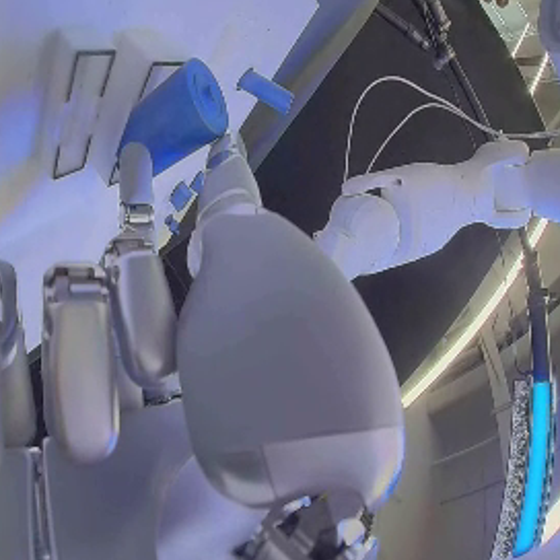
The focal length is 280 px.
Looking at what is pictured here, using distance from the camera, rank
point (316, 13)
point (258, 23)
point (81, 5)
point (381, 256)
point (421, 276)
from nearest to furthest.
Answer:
point (81, 5)
point (258, 23)
point (316, 13)
point (381, 256)
point (421, 276)

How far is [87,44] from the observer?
0.212ft

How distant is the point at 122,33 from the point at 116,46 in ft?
0.049

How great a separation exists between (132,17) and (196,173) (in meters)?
0.212

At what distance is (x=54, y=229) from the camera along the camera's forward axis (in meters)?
0.135

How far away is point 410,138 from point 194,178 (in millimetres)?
627

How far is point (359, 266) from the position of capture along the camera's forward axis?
0.382 m

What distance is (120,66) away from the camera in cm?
8.2

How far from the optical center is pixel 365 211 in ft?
1.207

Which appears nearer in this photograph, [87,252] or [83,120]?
[83,120]

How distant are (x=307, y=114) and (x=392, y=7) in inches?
12.60

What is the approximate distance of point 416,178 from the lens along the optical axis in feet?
1.316

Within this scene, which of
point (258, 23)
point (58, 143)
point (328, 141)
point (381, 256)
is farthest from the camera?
point (328, 141)

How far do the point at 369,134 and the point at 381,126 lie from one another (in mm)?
37

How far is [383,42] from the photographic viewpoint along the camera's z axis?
1.918 feet

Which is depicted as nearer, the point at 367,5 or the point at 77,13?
the point at 77,13

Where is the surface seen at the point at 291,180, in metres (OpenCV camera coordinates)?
(0.039, -0.228, 0.797)

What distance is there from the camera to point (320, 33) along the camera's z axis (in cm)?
33.9

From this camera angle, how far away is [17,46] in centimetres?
4.6

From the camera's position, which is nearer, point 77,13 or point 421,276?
point 77,13

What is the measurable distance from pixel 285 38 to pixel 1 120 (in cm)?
26.0

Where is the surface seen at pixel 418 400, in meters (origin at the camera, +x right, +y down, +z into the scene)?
(1.368, 0.914, 2.547)

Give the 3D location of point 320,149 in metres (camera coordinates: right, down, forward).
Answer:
(0.121, -0.279, 0.742)
